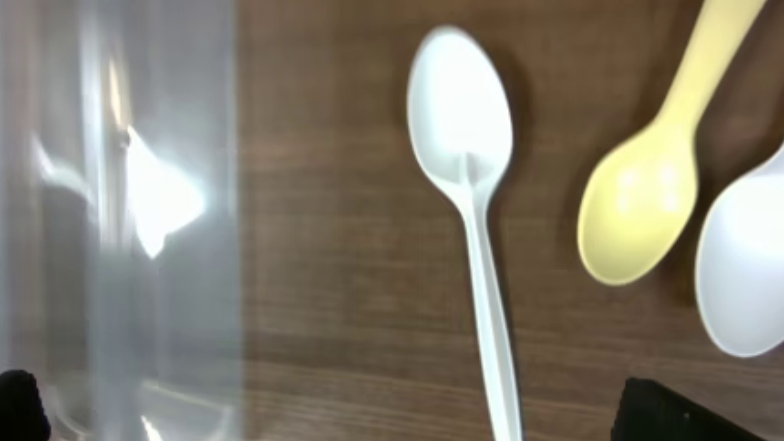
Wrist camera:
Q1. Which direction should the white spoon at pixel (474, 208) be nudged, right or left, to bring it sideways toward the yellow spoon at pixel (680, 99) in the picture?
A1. right

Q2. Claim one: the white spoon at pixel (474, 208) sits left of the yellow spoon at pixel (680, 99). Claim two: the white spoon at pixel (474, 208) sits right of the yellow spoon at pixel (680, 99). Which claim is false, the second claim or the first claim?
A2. the second claim

